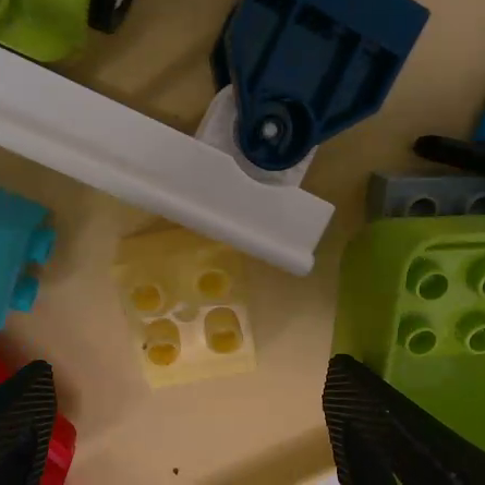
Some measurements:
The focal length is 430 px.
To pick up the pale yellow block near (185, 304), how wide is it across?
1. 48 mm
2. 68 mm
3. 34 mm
3
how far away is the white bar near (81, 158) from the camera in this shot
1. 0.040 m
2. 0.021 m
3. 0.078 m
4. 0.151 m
3
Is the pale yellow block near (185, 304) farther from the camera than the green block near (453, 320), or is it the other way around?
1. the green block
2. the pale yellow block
2
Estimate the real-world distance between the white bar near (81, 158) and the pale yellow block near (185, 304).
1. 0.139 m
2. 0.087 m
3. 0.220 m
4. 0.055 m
4
